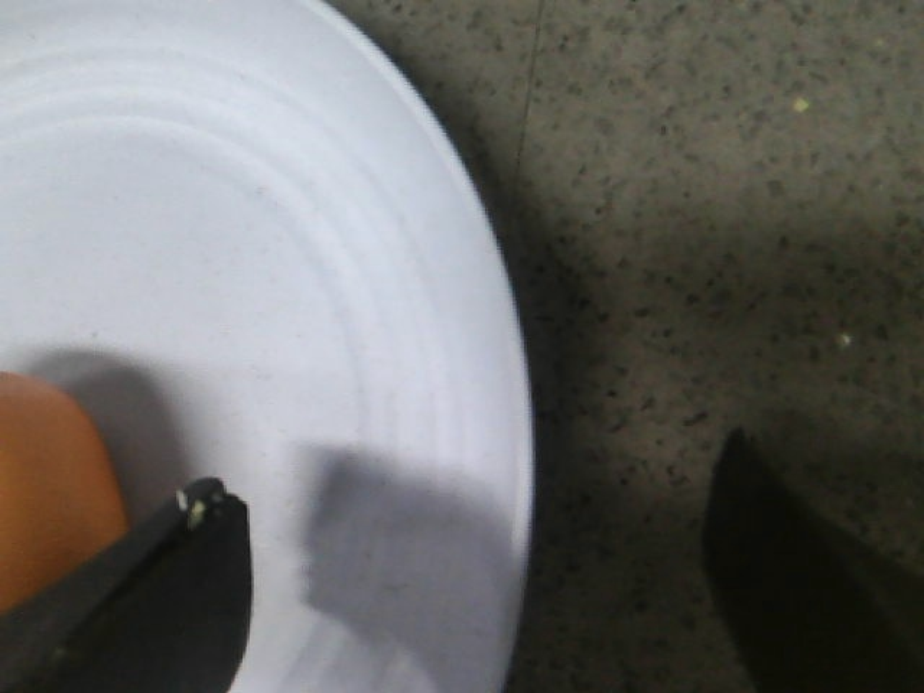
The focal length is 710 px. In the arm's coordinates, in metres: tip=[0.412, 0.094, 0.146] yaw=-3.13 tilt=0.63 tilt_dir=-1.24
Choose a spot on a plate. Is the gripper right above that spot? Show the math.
Plate: at (251, 259)
Going straight down, the gripper lands at: (476, 524)
Offset right in the picture: about -0.053 m
Offset up in the picture: about 0.057 m
Picture right, in the arm's axes = (cos(yaw), sin(yaw)) = (cos(-3.13), sin(-3.13)) = (-1.000, -0.012)
Picture up, in the arm's axes = (-sin(yaw), cos(yaw)) = (0.012, -1.000)
Move = offset right * picture right + offset up * picture up = -0.053 * (-1.000, -0.012) + 0.057 * (0.012, -1.000) = (0.054, -0.056) m
Goal = tip + move = (0.412, 0.094) + (0.054, -0.056) = (0.466, 0.038) m
Distance to move = sqrt(0.054^2 + (-0.056)^2) = 0.078 m
Lined up (within 0.02 m)? 0.078 >= 0.02, so no
